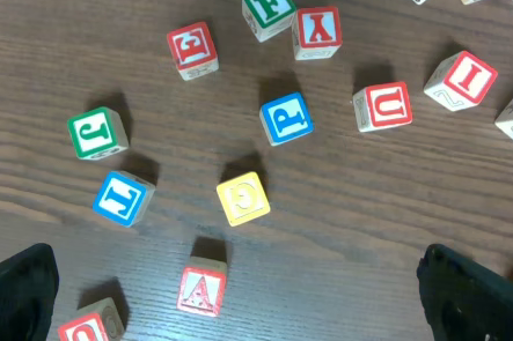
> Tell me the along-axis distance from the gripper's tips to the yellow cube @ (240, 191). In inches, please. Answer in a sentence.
In the pointing direction, the distance still to close between the jaws and the yellow cube @ (240, 191) is 5.8 inches.
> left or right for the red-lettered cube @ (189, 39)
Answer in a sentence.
In this image, the red-lettered cube @ (189, 39) sits on the gripper's left.
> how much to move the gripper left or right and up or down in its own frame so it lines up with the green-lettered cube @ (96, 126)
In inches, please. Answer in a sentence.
Move the gripper 3.8 inches to the left and 1.6 inches down.
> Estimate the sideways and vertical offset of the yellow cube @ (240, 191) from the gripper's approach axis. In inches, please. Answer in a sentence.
The gripper should go 0.2 inches to the right and 3.1 inches down.
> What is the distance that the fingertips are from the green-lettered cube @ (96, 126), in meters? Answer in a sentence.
The gap from the gripper tips to the green-lettered cube @ (96, 126) is around 0.200 meters.
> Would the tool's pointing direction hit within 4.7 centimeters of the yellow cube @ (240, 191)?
no
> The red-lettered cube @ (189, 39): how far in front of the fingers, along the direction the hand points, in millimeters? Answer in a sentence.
Depth-wise, along the approach, the red-lettered cube @ (189, 39) lies in front of the fingers by 203 millimeters.
